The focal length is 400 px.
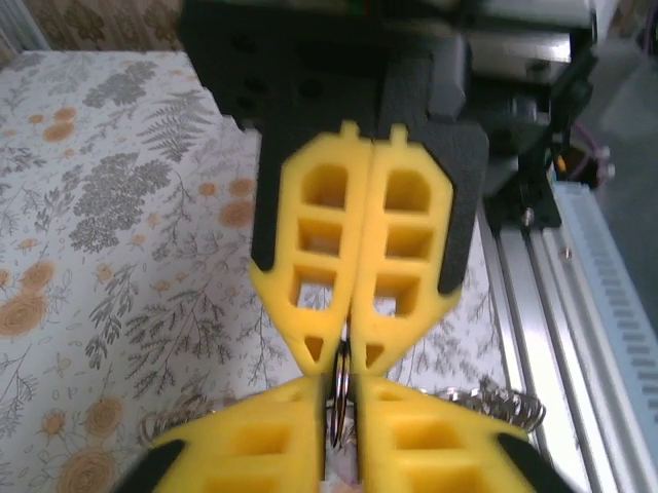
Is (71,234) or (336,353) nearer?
(336,353)

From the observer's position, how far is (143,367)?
333 mm

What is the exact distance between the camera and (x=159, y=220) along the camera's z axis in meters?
0.430

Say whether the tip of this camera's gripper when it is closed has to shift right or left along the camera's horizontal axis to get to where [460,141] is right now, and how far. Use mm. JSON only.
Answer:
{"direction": "right", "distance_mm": 27}

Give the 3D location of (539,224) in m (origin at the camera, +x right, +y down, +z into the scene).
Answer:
(0.208, -0.023, 0.400)

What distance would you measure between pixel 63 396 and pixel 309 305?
213 millimetres

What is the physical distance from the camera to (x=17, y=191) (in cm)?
46.5

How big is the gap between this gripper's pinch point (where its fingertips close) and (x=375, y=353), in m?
0.012

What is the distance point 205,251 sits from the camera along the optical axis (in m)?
0.403

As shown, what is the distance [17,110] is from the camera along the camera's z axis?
1.857ft

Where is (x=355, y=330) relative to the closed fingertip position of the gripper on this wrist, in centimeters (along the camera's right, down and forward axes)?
(0.4, -1.5, 0.0)

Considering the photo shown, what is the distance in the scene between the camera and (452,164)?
9.0 cm

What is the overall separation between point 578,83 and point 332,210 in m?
0.355

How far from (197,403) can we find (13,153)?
43.3cm

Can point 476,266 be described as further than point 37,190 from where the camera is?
No

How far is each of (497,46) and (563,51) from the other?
1.7 cm

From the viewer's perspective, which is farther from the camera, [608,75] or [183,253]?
[608,75]

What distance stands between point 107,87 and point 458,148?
0.658 meters

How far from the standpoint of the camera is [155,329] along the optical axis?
0.353 metres

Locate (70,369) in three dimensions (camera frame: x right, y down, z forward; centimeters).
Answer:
(-22.0, 10.3, 33.3)

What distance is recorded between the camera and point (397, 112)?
90 mm

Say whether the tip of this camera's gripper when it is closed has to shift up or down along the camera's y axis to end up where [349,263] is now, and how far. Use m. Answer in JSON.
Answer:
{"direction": "up", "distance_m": 0.031}

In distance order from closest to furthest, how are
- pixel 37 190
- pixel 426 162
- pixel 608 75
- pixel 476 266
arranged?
pixel 426 162 → pixel 476 266 → pixel 37 190 → pixel 608 75

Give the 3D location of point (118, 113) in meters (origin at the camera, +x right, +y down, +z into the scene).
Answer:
(-0.297, -0.186, 0.552)

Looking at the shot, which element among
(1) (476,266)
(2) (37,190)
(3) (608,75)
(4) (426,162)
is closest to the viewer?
(4) (426,162)

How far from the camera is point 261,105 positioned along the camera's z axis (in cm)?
11.7

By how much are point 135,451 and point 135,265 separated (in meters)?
0.175
